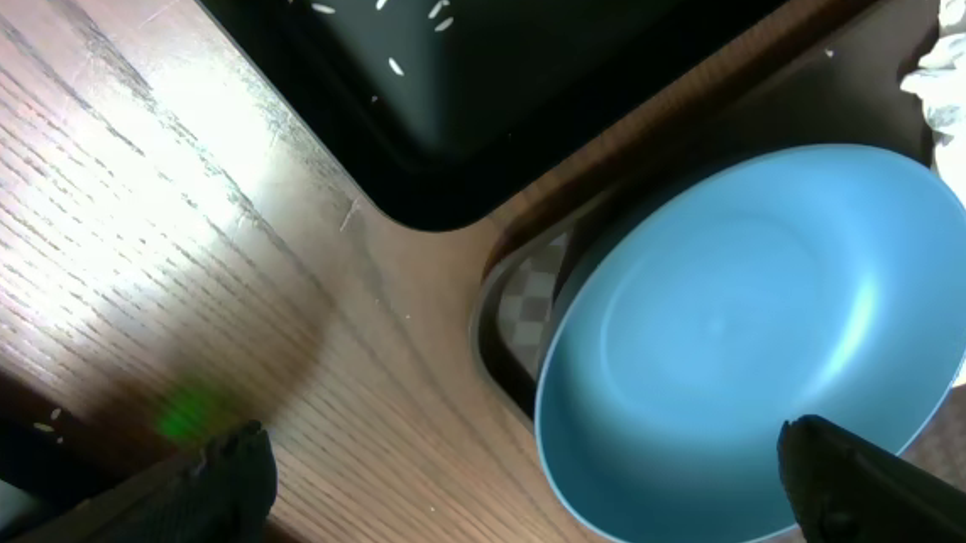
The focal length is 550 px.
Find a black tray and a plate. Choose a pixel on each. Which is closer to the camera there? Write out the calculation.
Black tray: pixel (537, 49), depth ≈ 20.1 cm
Plate: pixel (773, 337), depth ≈ 27.8 cm
Compare the depths: 20.1 < 27.8
Answer: black tray
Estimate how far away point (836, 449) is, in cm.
7.9
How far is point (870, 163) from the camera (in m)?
0.20
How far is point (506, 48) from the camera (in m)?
0.20
